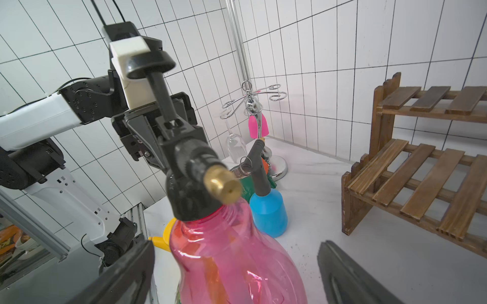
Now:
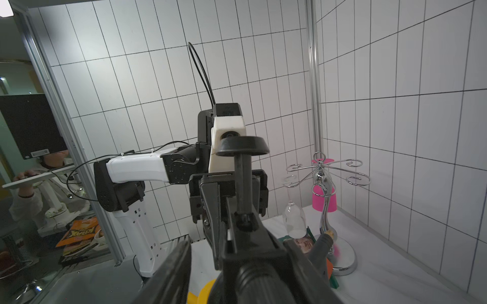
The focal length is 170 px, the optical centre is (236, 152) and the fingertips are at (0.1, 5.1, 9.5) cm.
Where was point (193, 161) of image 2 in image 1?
[105, 92]
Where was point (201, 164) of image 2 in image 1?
[117, 98]
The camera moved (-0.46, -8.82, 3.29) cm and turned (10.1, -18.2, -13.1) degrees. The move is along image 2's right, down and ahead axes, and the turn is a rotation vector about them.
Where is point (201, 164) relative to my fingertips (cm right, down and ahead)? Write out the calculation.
Match in image 1: (117, 98)
Lens distortion: small, but non-square pixels can throw off triangulation
Depth by eye ≈ 31.8 cm
Right of the camera = (x - centre x) * depth / focal length = (201 - 236) * 31.8 / 170 = -6.5 cm
Down from the camera = (y - centre y) * depth / focal length = (164 - 152) * 31.8 / 170 = 2.2 cm
From the fingertips = (right, down, depth) - fingertips = (-6.5, 2.2, 31.8) - (0.1, 5.1, 9.5) = (-6.6, -2.9, 22.3) cm
Between the fingers? no
